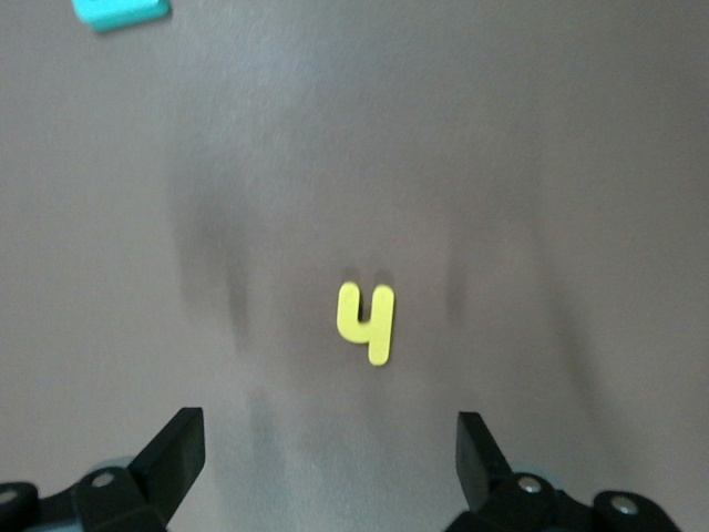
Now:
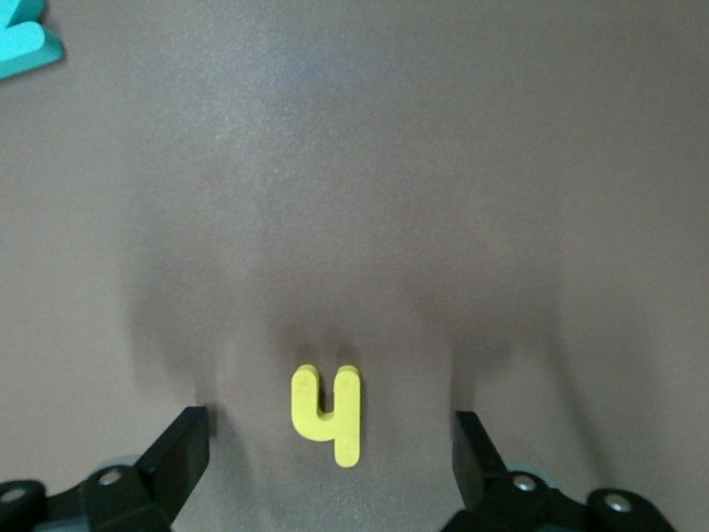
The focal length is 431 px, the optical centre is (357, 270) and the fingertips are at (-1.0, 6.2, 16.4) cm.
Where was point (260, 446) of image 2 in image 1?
[306, 345]
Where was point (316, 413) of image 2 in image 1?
[356, 320]
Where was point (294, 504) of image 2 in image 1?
[330, 394]
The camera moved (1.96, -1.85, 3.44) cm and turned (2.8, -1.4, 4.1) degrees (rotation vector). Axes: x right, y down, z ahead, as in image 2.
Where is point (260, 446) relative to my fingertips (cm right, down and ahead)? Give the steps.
Same point in image 1: (306, 345)
Lens distortion: small
Corrected for the turn = (306, 345) rotated by (-2.8, 1.4, -4.1) degrees = (322, 370)
Parallax in y = 370 − 446 = -76 px
Pixels from centre = 370 − 270 = 100 px
Depth = (focal length × move down − pixels from centre × move ahead) / parallax = (431 × (-1.85) − 100 × 3.44) / (-76) = (-797.35 − 344) / (-76) = -1141.35 / (-76) = 15.0 cm
Right of the camera = (x − centre x) × depth / focal length = (260 − 357) × 15.0 / 431 = -3.4 cm
Down from the camera = (y − centre y) × depth / focal length = (446 − 270) × 15.0 / 431 = 6.1 cm
Offset = (right, down, depth) − fingertips = (-3.4, 6.1, 15.0) − (-1.0, 6.2, 16.4) = (-2.4, -0.1, -1.4) cm
Between the fingers? maybe
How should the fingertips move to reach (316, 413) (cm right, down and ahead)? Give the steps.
Same point in image 1: (356, 320)
Lens distortion: small
Corrected for the turn = (356, 320) rotated by (-2.8, 1.4, -4.1) degrees = (371, 341)
Parallax in y = 341 − 413 = -72 px
Pixels from centre = 341 − 270 = 71 px
Depth = (focal length × move down − pixels from centre × move ahead) / parallax = (431 × (-1.85) − 71 × 3.44) / (-72) = (-797.35 − 244.24) / (-72) = -1041.59 / (-72) = 14.5 cm
Right of the camera = (x − centre x) × depth / focal length = (316 − 357) × 14.5 / 431 = -1.4 cm
Down from the camera = (y − centre y) × depth / focal length = (413 − 270) × 14.5 / 431 = 4.8 cm
Offset = (right, down, depth) − fingertips = (-1.4, 4.8, 14.5) − (-1.0, 6.2, 16.4) = (-0.4, -1.4, -1.9) cm
Between the fingers? maybe
